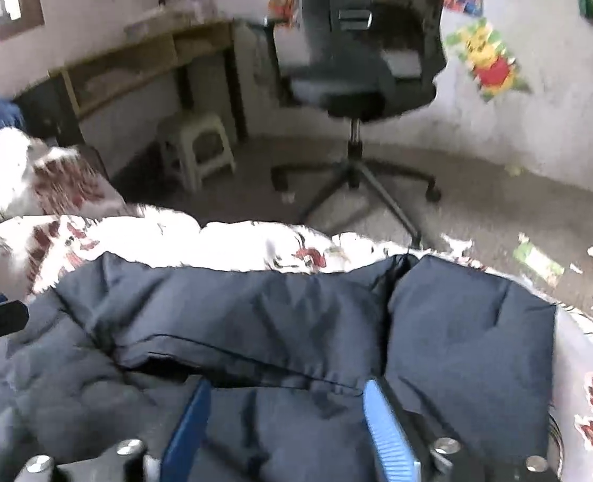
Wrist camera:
depth separation the point at <266, 345> to the point at <114, 154>: 3.5 ft
farther from lens, the point at <517, 423> or the point at <395, 265>: the point at <395, 265>
Euclidean distance the point at <266, 345> to the point at <114, 154>: 4.6 ft
the point at <231, 63> depth (from camera): 4.9 ft
